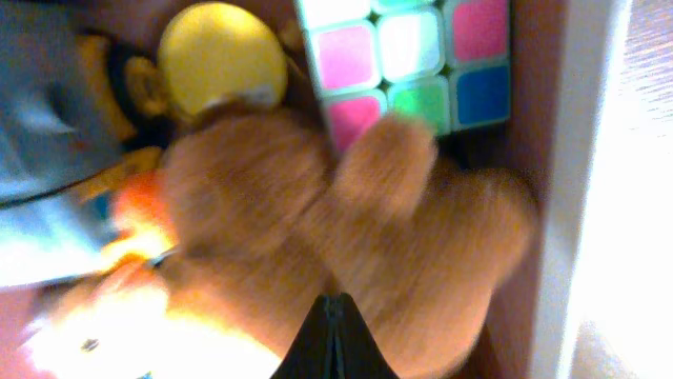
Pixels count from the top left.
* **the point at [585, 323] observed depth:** 8.6in.
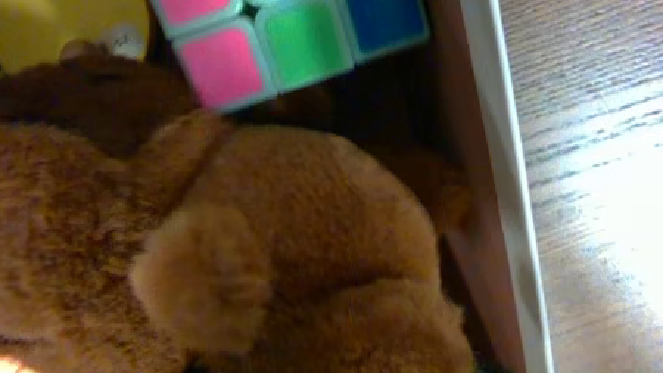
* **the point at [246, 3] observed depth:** 4.2in.
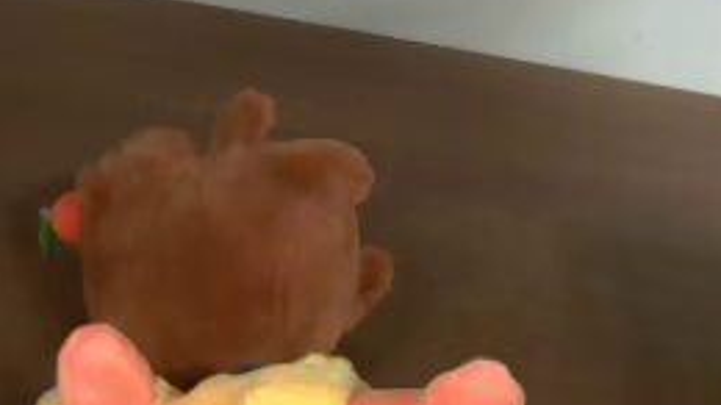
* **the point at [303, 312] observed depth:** 11.8in.
